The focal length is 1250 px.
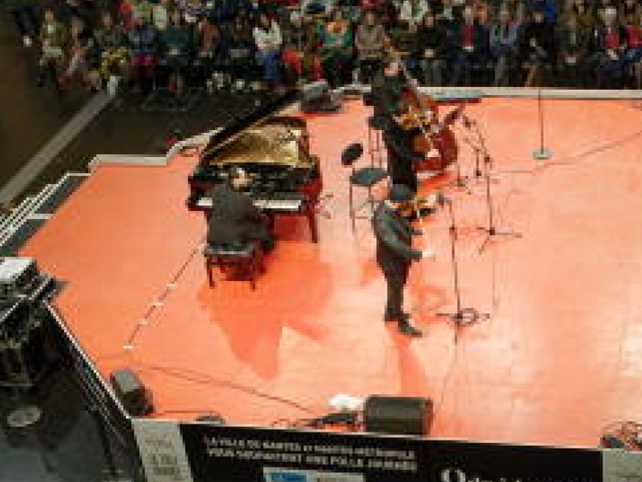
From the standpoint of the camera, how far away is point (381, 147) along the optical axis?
14658 mm

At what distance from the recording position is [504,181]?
13622 millimetres

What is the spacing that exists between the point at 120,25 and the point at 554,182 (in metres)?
7.74

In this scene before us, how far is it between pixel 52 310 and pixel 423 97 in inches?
179

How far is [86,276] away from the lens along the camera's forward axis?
12.6 metres

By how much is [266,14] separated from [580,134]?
5023 millimetres

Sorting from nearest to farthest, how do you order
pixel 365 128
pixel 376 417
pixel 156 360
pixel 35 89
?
pixel 376 417, pixel 156 360, pixel 365 128, pixel 35 89

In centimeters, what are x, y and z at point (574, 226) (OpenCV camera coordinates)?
(252, -14, 1257)

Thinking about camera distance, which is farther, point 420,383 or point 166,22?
point 166,22

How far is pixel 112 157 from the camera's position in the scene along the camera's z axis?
1523cm

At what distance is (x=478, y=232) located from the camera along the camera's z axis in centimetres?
1263

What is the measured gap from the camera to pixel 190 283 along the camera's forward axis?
12281mm

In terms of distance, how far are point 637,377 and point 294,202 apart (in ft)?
12.6

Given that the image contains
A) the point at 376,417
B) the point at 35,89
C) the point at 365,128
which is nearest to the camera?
the point at 376,417

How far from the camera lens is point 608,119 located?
49.2 ft

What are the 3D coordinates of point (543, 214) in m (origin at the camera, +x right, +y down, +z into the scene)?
(2.27, -0.27, 12.87)

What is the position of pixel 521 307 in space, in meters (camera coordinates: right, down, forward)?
(1.80, 0.60, 11.28)

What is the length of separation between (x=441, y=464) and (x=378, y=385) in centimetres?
144

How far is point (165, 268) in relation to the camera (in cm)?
1263

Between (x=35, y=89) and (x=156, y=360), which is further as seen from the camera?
(x=35, y=89)

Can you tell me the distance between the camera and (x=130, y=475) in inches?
398

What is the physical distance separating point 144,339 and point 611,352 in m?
4.14

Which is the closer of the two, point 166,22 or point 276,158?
point 276,158
